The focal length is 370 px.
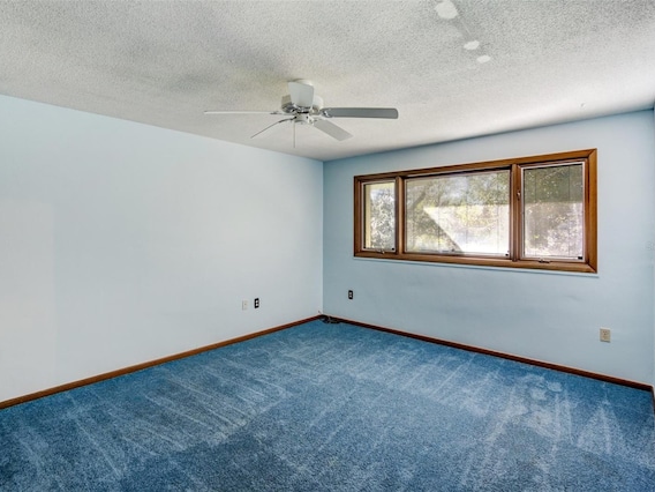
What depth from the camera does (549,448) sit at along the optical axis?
88.6 inches

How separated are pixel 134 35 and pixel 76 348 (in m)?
2.50

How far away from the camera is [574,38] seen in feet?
6.26

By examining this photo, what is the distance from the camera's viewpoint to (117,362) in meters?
3.26

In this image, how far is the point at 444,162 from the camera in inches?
163

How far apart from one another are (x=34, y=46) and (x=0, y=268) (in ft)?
5.31

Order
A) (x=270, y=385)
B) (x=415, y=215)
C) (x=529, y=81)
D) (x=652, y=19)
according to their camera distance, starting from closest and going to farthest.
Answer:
(x=652, y=19), (x=529, y=81), (x=270, y=385), (x=415, y=215)

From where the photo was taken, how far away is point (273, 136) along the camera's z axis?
3827mm

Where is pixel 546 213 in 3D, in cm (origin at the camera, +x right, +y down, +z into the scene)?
(206, -31, 357)

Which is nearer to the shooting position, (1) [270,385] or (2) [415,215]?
(1) [270,385]

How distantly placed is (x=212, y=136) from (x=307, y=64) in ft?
6.70

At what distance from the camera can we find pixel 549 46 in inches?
78.1

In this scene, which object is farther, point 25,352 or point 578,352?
point 578,352

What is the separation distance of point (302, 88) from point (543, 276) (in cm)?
285

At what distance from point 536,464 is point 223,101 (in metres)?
3.06

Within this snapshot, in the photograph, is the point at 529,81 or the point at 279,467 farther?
the point at 529,81

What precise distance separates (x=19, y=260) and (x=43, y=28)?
175 cm

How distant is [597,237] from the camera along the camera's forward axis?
3255mm

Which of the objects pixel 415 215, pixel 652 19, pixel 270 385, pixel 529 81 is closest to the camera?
pixel 652 19

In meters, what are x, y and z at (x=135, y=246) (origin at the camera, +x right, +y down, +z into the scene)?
(-1.76, 0.00, 3.37)

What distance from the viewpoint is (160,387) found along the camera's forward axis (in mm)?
3006

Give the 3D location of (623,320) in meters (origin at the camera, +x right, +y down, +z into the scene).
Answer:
(2.48, 0.62, 3.18)

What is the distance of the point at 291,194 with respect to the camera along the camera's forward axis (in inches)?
191
